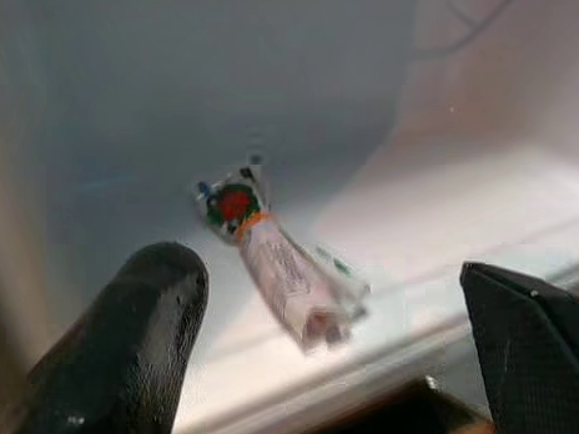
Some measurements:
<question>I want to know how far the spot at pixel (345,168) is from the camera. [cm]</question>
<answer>About 36.1 cm</answer>
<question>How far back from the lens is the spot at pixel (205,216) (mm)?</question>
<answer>About 308 mm</answer>
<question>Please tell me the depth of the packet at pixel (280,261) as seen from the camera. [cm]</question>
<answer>About 26.2 cm</answer>
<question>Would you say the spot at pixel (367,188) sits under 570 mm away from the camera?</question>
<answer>Yep</answer>
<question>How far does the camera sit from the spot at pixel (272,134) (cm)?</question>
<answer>About 38.0 cm</answer>
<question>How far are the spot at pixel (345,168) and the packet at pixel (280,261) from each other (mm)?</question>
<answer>About 123 mm</answer>
